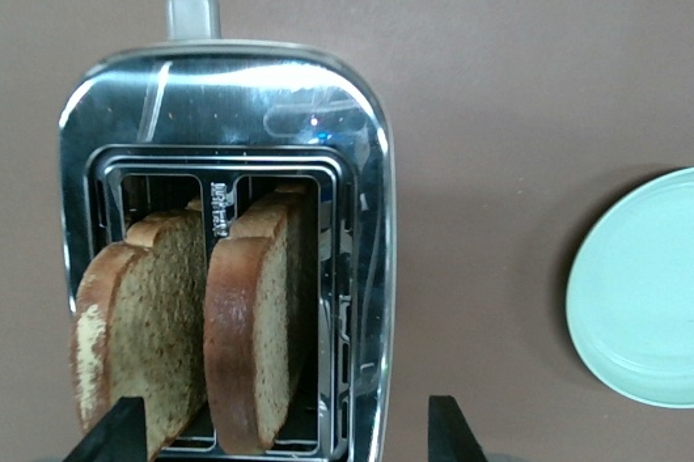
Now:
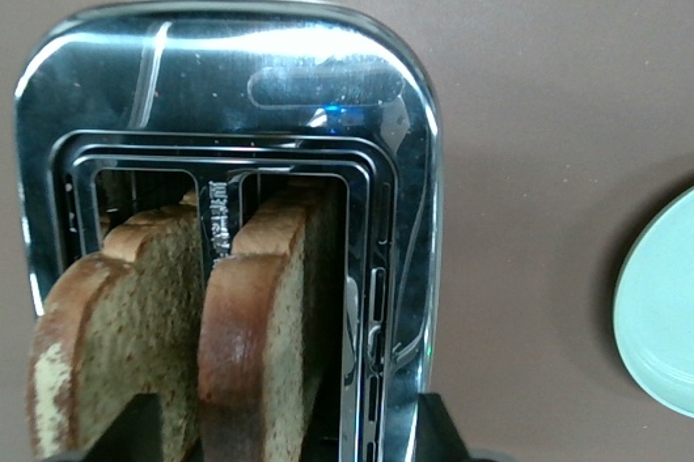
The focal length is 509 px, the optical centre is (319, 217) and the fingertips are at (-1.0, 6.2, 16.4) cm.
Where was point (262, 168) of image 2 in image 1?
[252, 172]
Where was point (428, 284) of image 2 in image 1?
[385, 262]
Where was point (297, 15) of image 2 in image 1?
[278, 55]
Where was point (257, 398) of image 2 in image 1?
[249, 345]
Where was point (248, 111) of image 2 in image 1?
[241, 128]
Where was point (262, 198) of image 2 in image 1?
[253, 199]
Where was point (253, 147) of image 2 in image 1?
[245, 156]
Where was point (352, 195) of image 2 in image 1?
[322, 192]
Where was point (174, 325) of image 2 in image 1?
[182, 304]
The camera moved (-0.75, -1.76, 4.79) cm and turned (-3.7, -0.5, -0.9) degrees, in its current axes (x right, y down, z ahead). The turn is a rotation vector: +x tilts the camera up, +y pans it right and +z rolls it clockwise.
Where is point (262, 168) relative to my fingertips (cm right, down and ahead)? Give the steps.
Same point in image 1: (252, 172)
Lens distortion: small
Corrected for the turn = (252, 172) rotated by (3.7, 0.5, 0.9) degrees = (257, 138)
Disparity in y = 138 − 168 = -30 px
Pixels from centre = 138 − 217 = -79 px
Depth = (focal length × move down − pixels from centre × move ahead) ÷ disparity = (509 × (-1.76) − (-79) × 4.79) ÷ (-30) = (-895.84 − (-378.41)) ÷ (-30) = -517.43 ÷ (-30) = 17.2 cm
Right of the camera = (x − centre x) × depth ÷ focal length = (262 − 319) × 17.2 ÷ 509 = -1.9 cm
Down from the camera = (y − centre y) × depth ÷ focal length = (168 − 217) × 17.2 ÷ 509 = -1.7 cm
Offset = (right, down, depth) − fingertips = (-1.9, -1.7, 17.2) − (-1.0, 6.2, 16.4) = (-0.9, -7.9, 0.8) cm
Between the fingers? no
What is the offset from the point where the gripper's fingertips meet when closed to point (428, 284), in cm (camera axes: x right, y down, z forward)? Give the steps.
Same point in image 1: (385, 262)
Lens distortion: small
Corrected for the turn = (385, 262) rotated by (3.7, 0.5, 0.9) degrees = (389, 230)
Disparity in y = 230 − 284 = -54 px
Pixels from centre = 230 − 217 = 13 px
Depth = (focal length × move down − pixels from centre × move ahead) ÷ disparity = (509 × (-1.76) − 13 × 4.79) ÷ (-54) = (-895.84 − 62.27) ÷ (-54) = -958.11 ÷ (-54) = 17.7 cm
Right of the camera = (x − centre x) × depth ÷ focal length = (428 − 319) × 17.7 ÷ 509 = 3.8 cm
Down from the camera = (y − centre y) × depth ÷ focal length = (284 − 217) × 17.7 ÷ 509 = 2.3 cm
Offset = (right, down, depth) − fingertips = (3.8, 2.3, 17.7) − (-1.0, 6.2, 16.4) = (4.8, -3.9, 1.3) cm
Between the fingers? no
